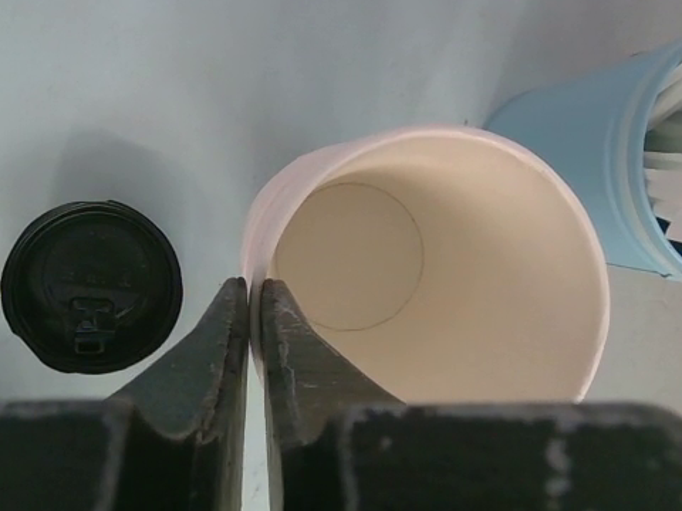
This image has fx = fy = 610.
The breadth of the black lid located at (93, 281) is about 9.3 centimeters.
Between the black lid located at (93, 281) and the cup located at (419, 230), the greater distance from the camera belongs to the black lid.
